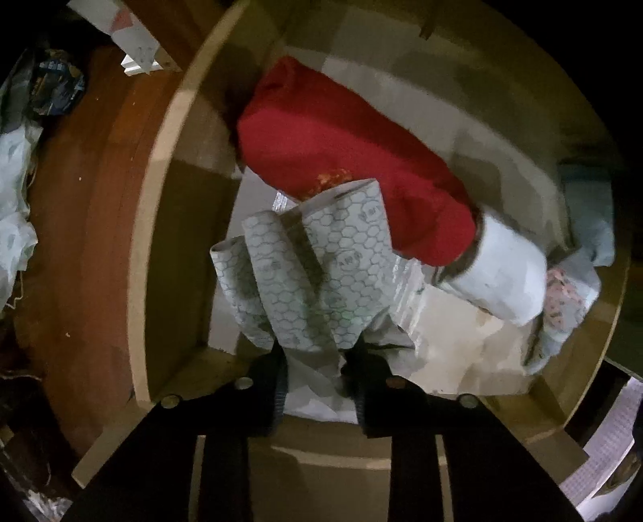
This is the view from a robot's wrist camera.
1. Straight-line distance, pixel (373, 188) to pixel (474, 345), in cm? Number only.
15.4
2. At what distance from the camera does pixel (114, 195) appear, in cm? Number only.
36.0
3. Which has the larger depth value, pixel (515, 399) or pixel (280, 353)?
pixel (515, 399)
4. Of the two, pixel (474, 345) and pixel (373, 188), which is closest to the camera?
pixel (373, 188)
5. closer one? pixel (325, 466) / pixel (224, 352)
pixel (325, 466)
